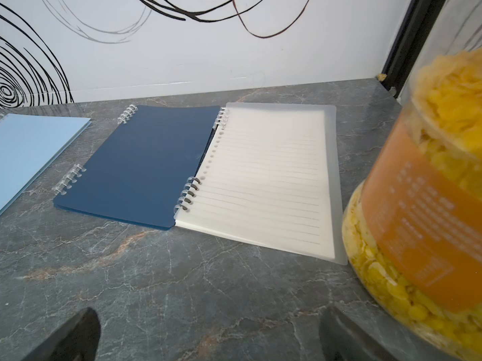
From the camera's view, is the claim 'the lined page at [262, 199] is not right of the navy notebook at [128, 185]' mistaken?
Answer:
yes
If the gripper must move away from the lined page at [262, 199], should it shift left or right in this view?
Answer:
left
